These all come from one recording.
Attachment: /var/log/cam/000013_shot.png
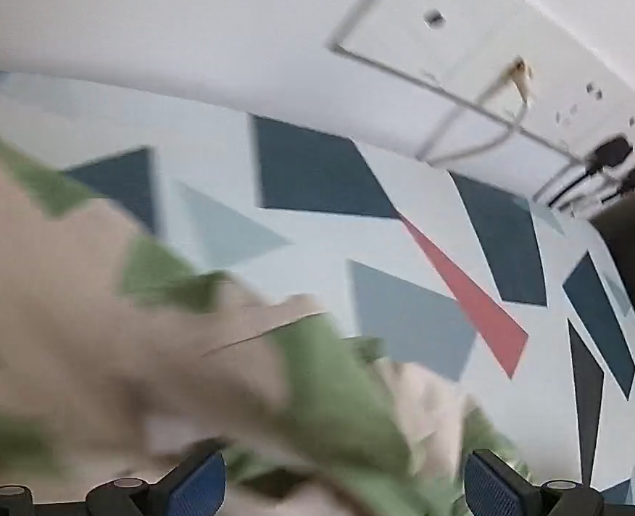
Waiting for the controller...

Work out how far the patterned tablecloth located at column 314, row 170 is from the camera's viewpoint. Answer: Somewhere near 334 mm.
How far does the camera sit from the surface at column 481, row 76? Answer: I'd estimate 361 mm.
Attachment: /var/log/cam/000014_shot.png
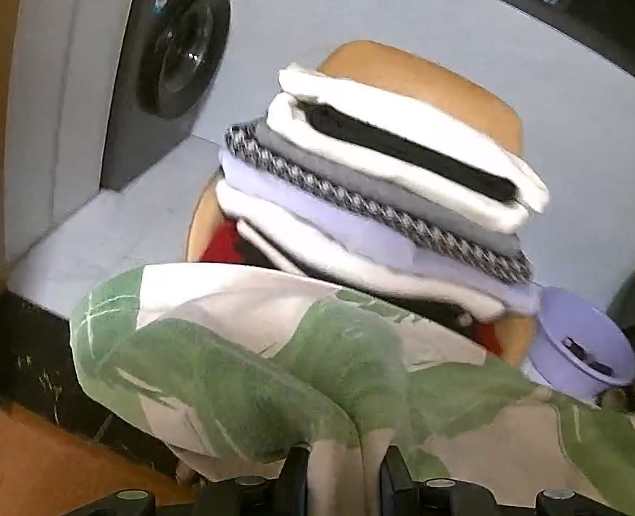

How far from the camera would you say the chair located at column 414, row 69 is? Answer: Close to 949 mm.
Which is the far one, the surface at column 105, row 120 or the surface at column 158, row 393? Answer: That would be the surface at column 105, row 120.
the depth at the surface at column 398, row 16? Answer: Estimated at 1648 mm.
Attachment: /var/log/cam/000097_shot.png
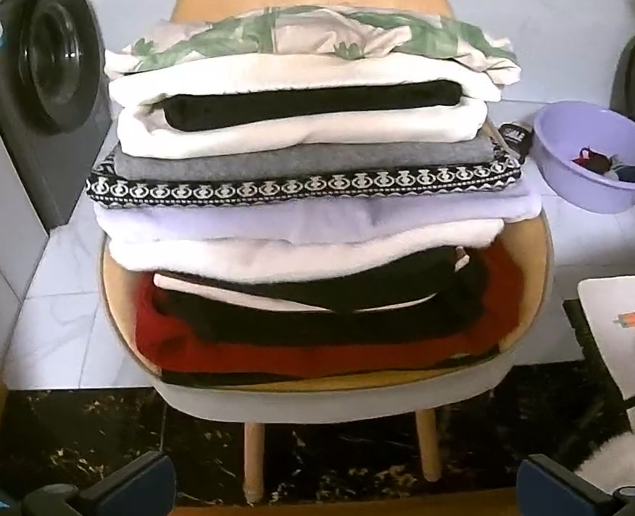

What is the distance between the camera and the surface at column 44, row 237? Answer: The surface at column 44, row 237 sits about 1406 mm away.
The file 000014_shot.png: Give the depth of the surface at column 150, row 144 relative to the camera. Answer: Maybe 1712 mm.
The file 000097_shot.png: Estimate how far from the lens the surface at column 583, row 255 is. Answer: Maybe 1313 mm.
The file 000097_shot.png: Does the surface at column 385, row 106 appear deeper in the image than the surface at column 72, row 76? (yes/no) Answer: No.
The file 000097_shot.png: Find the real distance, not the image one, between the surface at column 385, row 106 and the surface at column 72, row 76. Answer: 1242 mm
